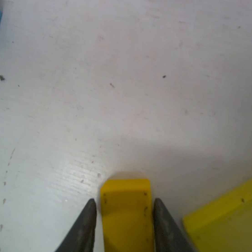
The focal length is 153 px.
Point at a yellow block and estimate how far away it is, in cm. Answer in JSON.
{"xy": [126, 220], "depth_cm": 8.1}
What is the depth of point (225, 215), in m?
0.09
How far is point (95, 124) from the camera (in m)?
0.10
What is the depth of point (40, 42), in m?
0.10
